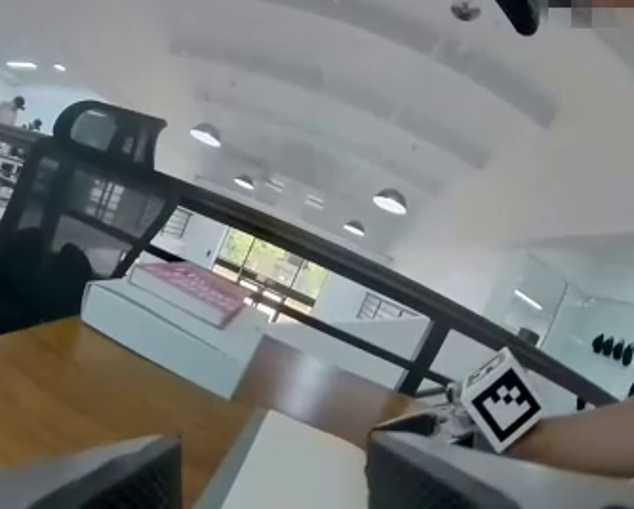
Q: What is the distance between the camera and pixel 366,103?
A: 4196 millimetres, roughly.
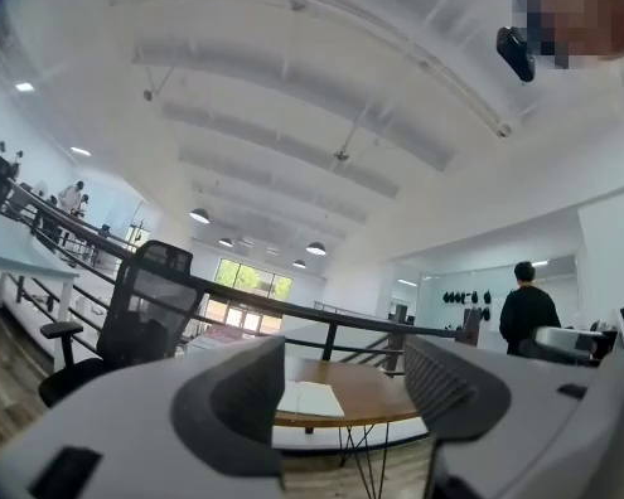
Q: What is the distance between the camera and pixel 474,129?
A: 1735 millimetres, roughly.
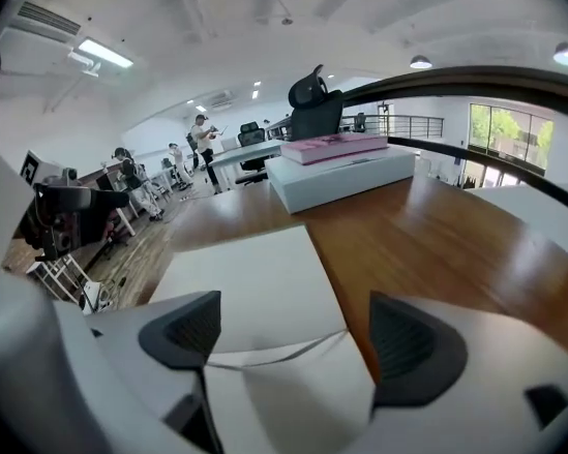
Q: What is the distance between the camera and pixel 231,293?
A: 154 millimetres, roughly.
